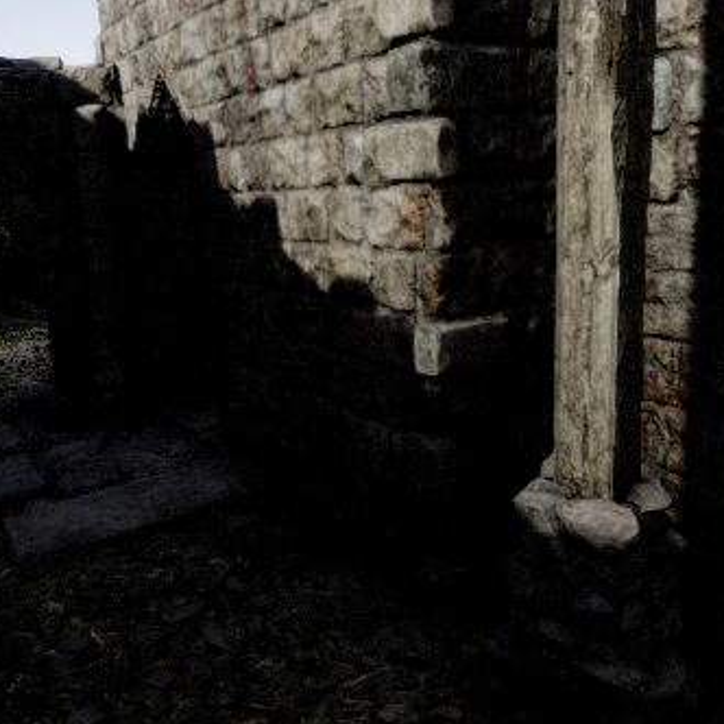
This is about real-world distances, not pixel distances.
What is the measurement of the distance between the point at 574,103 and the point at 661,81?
4.49 ft

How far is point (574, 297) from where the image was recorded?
3463mm

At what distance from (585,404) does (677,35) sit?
2257 mm

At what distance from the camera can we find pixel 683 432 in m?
4.71

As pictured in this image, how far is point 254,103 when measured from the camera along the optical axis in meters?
5.68

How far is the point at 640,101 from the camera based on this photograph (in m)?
3.23

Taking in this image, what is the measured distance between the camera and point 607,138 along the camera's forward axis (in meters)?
3.20

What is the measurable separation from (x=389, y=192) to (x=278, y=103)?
4.92 ft

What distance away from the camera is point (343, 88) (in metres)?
4.76

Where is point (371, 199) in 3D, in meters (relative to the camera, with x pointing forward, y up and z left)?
(4.76, 1.12, -0.03)

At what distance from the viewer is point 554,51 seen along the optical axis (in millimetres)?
4723

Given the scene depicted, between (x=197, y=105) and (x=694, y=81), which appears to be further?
(x=197, y=105)

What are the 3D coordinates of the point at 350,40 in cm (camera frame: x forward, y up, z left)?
(461, 218, 11)

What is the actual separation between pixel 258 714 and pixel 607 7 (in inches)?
146

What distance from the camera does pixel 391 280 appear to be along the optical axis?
15.6 feet

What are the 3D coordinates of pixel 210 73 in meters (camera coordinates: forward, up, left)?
(6.17, 2.71, 1.43)

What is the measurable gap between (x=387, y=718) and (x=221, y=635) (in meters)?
1.15

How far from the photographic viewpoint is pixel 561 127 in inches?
130

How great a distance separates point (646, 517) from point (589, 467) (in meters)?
0.35
